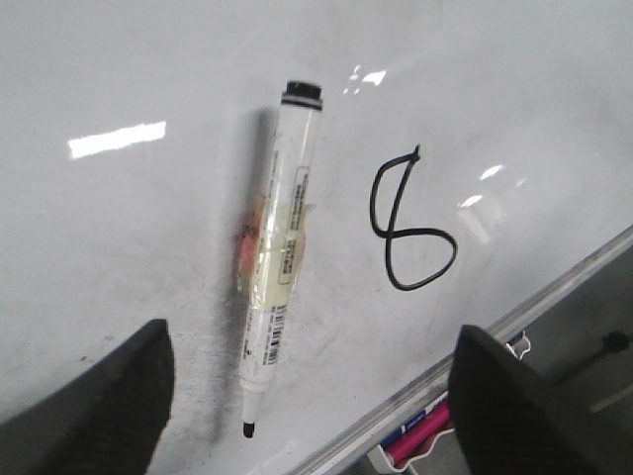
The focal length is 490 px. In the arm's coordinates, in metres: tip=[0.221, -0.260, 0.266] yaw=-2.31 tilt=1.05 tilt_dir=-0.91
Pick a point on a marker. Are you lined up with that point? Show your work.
Marker: at (280, 217)
Spot straight below the gripper: (221, 468)
Error right in the image ≈ -0.004 m
Error up in the image ≈ 0.065 m
Image right, in the arm's axes = (cos(yaw), sin(yaw)) = (cos(-2.31), sin(-2.31)) = (-0.674, -0.739)
Image up, in the arm's axes = (-sin(yaw), cos(yaw)) = (0.739, -0.674)
Move = error right * image right + error up * image up = -0.004 * (-0.674, -0.739) + 0.065 * (0.739, -0.674) = (0.051, -0.041) m
Goal = tip + move = (0.221, -0.260) + (0.051, -0.041) = (0.272, -0.301) m
Length of the move = sqrt(0.051^2 + (-0.041)^2) = 0.065 m
Lined up (within 0.02 m)? 0.065 >= 0.02, so no
